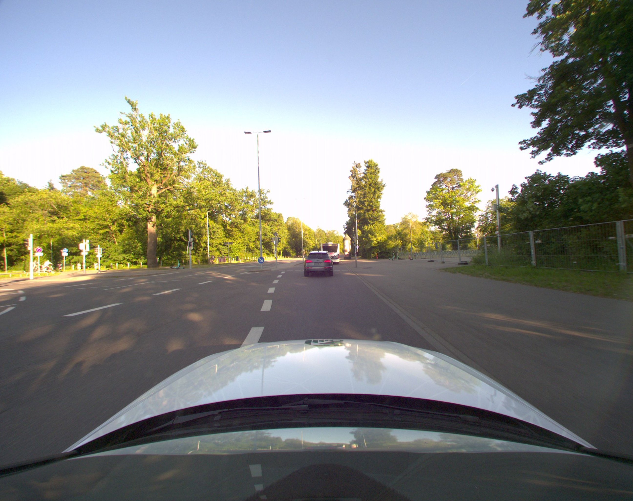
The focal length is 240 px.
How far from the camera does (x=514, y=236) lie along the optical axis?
41.0ft

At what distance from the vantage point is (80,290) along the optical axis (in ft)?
33.4

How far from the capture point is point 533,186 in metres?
13.6

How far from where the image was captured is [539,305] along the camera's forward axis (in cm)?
538

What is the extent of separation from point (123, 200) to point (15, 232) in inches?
1270

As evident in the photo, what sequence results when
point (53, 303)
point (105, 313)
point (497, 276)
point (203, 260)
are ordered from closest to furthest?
point (105, 313) → point (53, 303) → point (497, 276) → point (203, 260)

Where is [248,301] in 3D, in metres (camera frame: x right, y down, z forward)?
(-2.20, 1.57, 7.22)

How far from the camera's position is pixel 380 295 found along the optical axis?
25.7 ft

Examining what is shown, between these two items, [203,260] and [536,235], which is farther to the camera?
[203,260]

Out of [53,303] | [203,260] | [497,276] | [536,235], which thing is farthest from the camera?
[203,260]

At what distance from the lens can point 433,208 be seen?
60.9m

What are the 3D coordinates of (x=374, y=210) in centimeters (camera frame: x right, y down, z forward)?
(1326, -938, 5871)

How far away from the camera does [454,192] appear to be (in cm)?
5670

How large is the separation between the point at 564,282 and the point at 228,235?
5906cm

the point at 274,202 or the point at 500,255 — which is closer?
the point at 500,255

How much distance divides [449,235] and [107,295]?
211 ft

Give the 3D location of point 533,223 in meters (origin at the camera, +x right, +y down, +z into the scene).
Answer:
(11.75, -1.42, 13.11)

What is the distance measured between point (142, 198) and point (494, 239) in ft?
111

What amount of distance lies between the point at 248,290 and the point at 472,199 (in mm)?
67030

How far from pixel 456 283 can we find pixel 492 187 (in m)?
13.0

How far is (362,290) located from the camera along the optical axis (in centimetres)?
906

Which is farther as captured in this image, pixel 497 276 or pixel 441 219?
pixel 441 219

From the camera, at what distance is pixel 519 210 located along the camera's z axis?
13.4 m
